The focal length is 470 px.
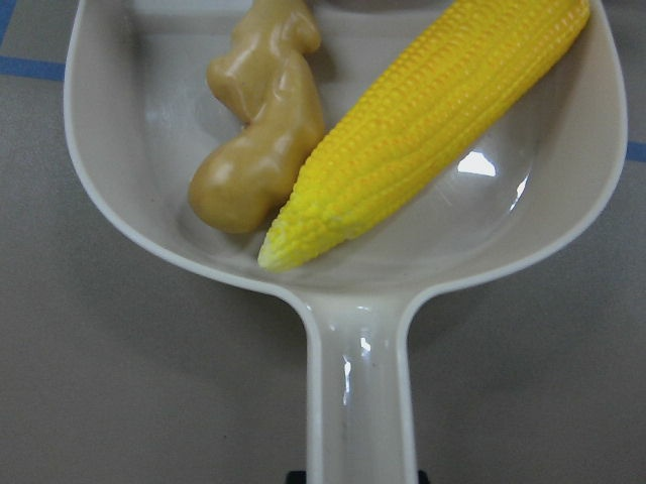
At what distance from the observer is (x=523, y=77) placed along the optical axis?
0.20 meters

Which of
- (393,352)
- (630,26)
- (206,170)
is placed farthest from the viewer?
(630,26)

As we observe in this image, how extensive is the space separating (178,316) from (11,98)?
0.456ft

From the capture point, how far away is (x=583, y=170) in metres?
0.19

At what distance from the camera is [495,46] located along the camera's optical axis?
195 millimetres

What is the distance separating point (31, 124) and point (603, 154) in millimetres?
257

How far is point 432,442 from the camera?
0.646 ft

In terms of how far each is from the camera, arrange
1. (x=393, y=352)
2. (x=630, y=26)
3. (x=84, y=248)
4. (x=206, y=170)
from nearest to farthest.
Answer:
(x=393, y=352) < (x=206, y=170) < (x=84, y=248) < (x=630, y=26)

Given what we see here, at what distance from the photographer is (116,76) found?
0.21m

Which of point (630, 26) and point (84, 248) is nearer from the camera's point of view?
point (84, 248)

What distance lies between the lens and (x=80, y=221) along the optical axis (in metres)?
0.22

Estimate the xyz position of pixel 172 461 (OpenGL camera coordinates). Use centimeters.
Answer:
(-6.2, -8.9, -19.2)

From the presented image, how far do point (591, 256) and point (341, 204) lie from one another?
0.407 ft

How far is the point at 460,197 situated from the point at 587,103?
0.07 m

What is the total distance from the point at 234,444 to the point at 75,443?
0.07 meters

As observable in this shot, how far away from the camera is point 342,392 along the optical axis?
14.6 centimetres

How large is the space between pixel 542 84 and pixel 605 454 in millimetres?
169

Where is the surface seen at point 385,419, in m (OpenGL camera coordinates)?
(0.019, -0.053, -0.141)

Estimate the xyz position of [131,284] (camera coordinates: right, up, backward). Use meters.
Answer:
(-0.085, -0.018, -0.209)

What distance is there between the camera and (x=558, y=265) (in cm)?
21.6

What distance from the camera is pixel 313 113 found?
0.653 ft

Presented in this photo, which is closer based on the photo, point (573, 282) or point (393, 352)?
point (393, 352)

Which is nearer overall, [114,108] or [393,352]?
[393,352]
